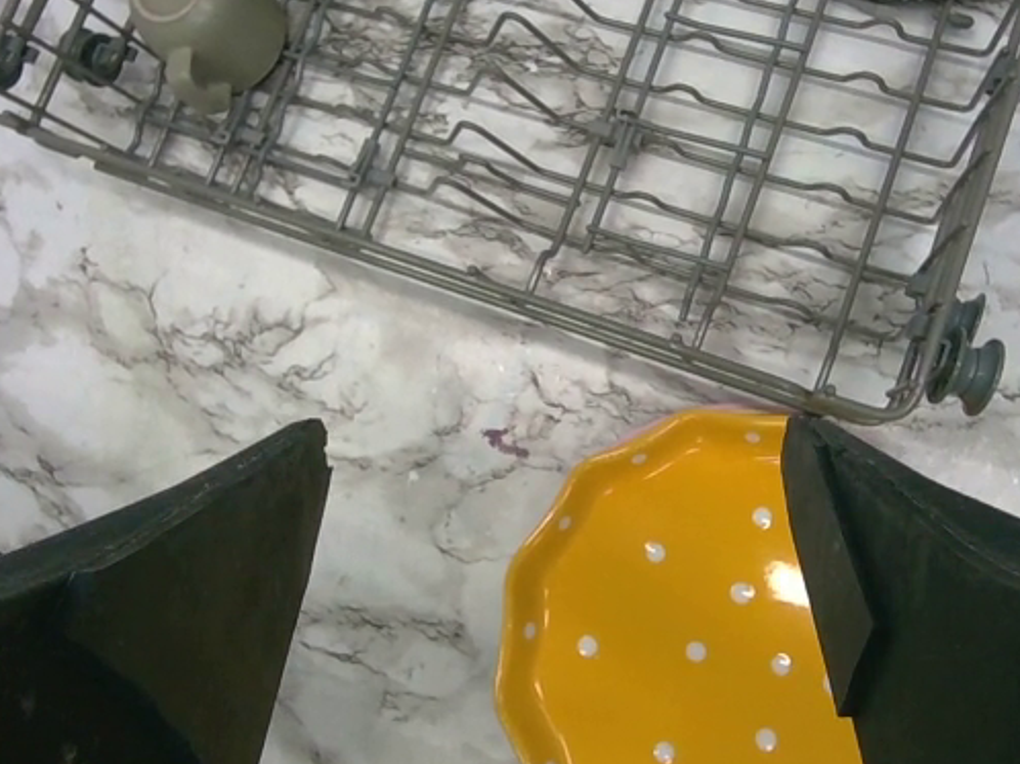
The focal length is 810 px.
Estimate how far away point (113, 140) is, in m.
0.462
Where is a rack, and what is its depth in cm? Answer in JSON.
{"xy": [576, 97], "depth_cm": 42.0}
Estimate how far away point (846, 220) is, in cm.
38.9
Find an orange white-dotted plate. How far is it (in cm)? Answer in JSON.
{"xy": [662, 695], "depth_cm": 32.4}
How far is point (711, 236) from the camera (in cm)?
38.6
